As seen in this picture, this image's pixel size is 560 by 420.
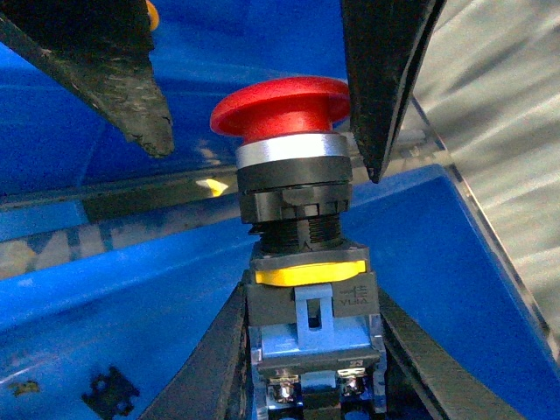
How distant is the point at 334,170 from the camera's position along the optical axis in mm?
80

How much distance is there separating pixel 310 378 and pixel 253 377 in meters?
0.01

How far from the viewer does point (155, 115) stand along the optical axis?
93 mm

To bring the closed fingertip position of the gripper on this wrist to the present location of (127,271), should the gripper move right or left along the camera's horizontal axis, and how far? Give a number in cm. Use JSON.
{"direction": "left", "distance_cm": 6.9}

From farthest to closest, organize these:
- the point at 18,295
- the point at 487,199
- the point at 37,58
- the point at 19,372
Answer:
the point at 487,199 > the point at 19,372 > the point at 18,295 > the point at 37,58

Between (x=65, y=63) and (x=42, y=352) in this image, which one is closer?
(x=65, y=63)

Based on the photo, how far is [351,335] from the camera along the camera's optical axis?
7.9cm

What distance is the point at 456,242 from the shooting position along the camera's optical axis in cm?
34.5

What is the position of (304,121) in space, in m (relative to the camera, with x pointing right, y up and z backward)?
(0.006, 0.022, -0.081)

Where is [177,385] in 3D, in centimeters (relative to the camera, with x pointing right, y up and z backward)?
(-1.9, -3.1, -6.3)

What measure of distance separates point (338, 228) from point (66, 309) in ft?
0.34

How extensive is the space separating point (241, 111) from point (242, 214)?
2.4cm

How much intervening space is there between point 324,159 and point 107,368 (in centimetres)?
25.1

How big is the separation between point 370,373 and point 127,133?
0.274 feet

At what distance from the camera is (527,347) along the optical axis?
0.32 meters

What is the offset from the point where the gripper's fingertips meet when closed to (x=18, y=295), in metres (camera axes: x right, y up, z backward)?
(-0.097, -0.005, -0.017)

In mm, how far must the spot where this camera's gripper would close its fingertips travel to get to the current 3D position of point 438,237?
296

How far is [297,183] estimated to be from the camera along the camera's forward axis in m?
0.08

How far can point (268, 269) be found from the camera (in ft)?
0.26

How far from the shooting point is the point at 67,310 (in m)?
0.13

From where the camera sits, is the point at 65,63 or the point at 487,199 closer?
the point at 65,63

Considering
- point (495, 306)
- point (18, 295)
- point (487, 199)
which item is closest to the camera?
point (18, 295)

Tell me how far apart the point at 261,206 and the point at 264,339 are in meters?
0.03

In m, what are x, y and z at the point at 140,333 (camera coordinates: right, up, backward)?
(-0.110, -0.094, -0.273)

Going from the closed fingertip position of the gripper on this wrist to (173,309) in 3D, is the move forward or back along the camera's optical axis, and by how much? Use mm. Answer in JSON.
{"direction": "forward", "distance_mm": 198}

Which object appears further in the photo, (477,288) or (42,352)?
(477,288)

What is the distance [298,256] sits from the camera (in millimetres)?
76
